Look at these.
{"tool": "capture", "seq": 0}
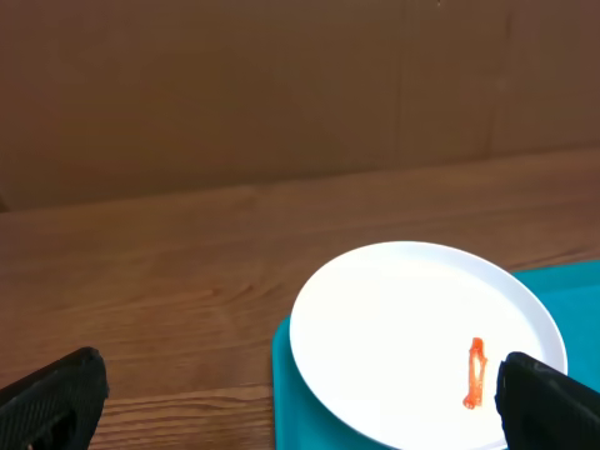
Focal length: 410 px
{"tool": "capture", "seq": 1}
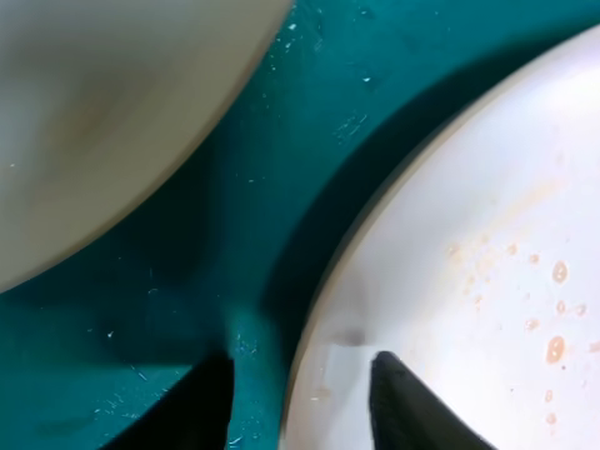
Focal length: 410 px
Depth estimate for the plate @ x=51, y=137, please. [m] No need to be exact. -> 0.08 m, roughly.
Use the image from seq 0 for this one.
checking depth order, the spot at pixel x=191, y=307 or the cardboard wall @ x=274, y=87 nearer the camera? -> Pretty sure it's the spot at pixel x=191, y=307.
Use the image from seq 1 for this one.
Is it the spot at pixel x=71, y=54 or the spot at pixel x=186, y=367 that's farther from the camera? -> The spot at pixel x=186, y=367, it's more distant.
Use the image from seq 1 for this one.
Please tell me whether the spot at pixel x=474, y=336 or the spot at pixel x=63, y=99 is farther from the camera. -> The spot at pixel x=474, y=336 sits farther back.
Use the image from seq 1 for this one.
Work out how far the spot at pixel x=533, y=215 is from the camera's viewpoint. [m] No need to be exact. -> Looks like 0.10 m.
